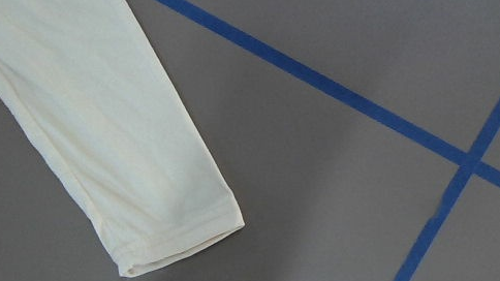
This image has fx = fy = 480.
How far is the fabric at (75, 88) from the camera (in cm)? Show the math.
Physical size ≈ 10.9 cm
Edges: (18, 121), (150, 47)
Apparent size = √((150 - 18)² + (121 - 47)²) = 151 px
Distance = focal length · physical size / apparent size = 480 · 10.9 / 151 = 34.6 cm
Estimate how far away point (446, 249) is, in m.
0.329
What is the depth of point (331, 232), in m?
0.335
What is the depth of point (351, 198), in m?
0.332
